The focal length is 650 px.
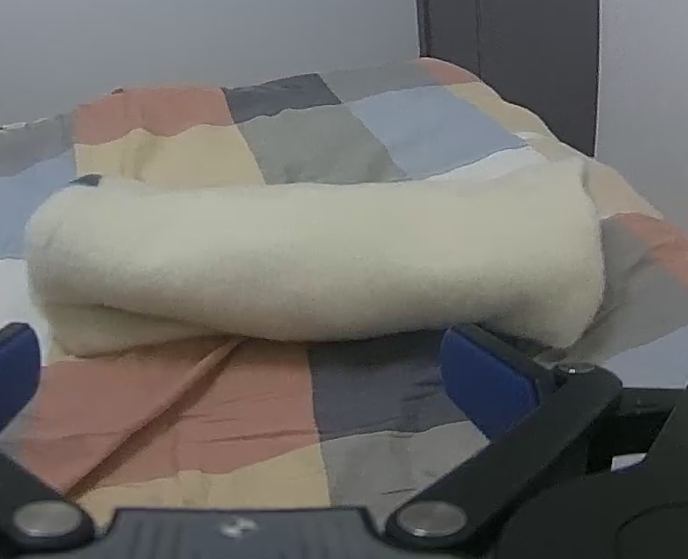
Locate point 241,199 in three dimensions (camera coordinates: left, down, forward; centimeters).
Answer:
(8.0, -6.3, 50.7)

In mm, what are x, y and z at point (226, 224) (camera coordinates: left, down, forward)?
(86, -40, 475)

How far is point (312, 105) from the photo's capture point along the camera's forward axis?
2.969 ft

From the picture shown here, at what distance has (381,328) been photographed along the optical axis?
0.46 meters

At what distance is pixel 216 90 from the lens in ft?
3.12

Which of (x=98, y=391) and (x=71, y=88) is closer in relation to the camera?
(x=98, y=391)

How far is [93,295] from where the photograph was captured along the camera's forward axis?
1.518 feet

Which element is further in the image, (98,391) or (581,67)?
(581,67)

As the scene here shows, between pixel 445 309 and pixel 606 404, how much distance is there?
0.36 metres

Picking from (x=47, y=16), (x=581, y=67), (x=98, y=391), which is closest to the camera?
(x=98, y=391)

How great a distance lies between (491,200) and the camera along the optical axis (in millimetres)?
477

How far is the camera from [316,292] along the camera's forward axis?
44.9 centimetres

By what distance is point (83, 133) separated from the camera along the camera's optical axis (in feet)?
2.75

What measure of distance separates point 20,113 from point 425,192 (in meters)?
1.71

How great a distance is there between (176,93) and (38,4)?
107.1 centimetres

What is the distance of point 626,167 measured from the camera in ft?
4.05

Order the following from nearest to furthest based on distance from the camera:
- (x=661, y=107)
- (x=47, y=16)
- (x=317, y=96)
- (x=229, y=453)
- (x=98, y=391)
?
1. (x=229, y=453)
2. (x=98, y=391)
3. (x=317, y=96)
4. (x=661, y=107)
5. (x=47, y=16)

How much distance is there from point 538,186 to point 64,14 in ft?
5.52

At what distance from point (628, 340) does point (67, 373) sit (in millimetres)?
420

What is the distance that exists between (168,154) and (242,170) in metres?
0.12

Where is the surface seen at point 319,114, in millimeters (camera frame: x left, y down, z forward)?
(32, -226, 879)

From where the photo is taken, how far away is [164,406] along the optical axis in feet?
1.40

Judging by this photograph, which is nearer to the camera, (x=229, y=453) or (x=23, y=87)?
(x=229, y=453)
